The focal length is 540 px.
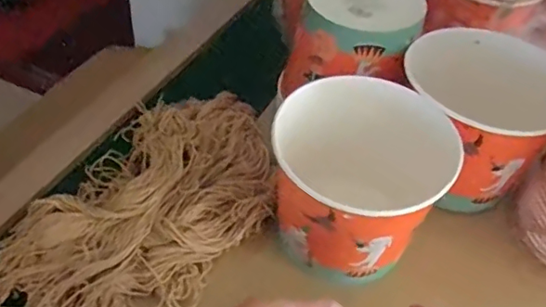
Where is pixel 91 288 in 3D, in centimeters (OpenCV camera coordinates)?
(-15.5, 11.6, 45.9)

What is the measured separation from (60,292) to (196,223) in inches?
5.11

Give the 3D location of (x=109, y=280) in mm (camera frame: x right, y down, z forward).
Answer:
(-141, 109, 463)

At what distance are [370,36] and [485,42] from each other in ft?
0.49

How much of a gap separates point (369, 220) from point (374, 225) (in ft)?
0.03

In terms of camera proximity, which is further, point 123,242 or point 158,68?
point 158,68

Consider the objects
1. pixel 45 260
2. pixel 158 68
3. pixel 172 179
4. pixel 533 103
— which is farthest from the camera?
pixel 158 68

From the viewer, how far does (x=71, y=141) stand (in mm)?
595

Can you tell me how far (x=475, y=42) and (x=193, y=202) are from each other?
1.168 ft

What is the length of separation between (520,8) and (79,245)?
1.905ft

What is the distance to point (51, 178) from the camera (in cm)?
56.8

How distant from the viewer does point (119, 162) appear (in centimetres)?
58.0

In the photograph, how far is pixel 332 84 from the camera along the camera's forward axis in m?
0.50

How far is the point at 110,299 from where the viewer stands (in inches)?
18.13

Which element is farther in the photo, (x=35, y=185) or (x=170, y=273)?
(x=35, y=185)

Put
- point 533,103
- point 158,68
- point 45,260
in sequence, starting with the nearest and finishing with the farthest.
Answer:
point 45,260
point 533,103
point 158,68

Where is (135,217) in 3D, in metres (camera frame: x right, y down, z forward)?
(-0.126, 0.059, 0.494)

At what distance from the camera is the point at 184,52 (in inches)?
28.83

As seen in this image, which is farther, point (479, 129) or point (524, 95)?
point (524, 95)

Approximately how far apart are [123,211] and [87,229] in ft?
0.12

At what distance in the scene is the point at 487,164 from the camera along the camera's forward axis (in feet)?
1.68

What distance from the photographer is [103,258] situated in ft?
1.52

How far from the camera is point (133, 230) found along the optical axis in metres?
0.48
